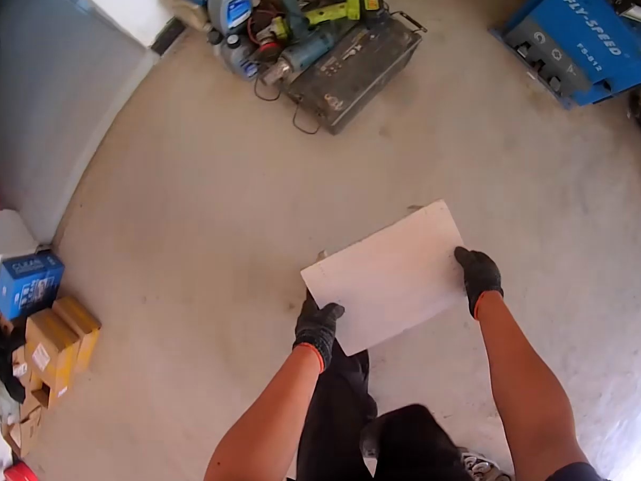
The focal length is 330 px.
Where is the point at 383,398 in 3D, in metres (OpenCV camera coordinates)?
(0.222, 0.588, 1.092)

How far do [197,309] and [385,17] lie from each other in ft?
3.67

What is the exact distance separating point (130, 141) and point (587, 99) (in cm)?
177.7

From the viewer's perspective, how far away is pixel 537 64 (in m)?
0.91

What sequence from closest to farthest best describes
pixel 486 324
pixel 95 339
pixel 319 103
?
pixel 486 324
pixel 319 103
pixel 95 339

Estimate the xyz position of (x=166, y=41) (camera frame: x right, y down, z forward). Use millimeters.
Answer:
(-598, -735, 963)

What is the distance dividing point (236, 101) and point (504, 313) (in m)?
0.99

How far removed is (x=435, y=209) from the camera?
1.904 feet

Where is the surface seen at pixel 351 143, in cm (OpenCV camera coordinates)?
(10.0, -31.4, 102.5)

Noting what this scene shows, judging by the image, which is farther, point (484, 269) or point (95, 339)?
point (95, 339)

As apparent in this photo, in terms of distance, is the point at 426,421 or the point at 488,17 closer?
the point at 426,421

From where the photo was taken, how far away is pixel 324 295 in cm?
59.1

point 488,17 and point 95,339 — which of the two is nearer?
point 488,17

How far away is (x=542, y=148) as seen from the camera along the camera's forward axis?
3.267 ft

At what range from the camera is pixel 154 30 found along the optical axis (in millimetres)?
869

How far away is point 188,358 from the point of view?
104.0cm

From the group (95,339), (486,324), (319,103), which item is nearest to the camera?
(486,324)

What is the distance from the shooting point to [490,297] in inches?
18.67

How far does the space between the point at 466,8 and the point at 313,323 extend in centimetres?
119.3

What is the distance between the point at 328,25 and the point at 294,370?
85.0 centimetres

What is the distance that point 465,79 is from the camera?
1.00 metres

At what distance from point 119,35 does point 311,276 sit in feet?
3.98

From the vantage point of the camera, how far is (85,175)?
1.06 m
